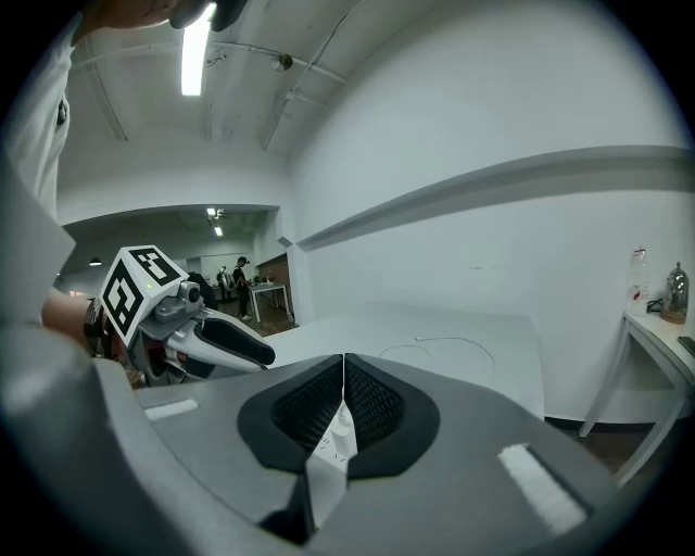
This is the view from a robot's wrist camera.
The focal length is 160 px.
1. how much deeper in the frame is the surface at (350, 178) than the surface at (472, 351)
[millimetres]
The range offset of the surface at (350, 178) beyond the surface at (472, 351) is 915 millimeters.
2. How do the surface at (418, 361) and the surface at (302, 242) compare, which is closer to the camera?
Of the surface at (302, 242) and the surface at (418, 361), the one nearer the lens is the surface at (418, 361).
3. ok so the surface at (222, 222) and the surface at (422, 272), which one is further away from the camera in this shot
Between the surface at (422, 272) and the surface at (222, 222), the one that lies farther from the camera is the surface at (222, 222).
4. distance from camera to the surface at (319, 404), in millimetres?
The surface at (319, 404) lies at roughly 76 millimeters from the camera.
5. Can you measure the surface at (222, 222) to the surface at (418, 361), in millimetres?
Between the surface at (222, 222) and the surface at (418, 361), the distance is 6583 millimeters.
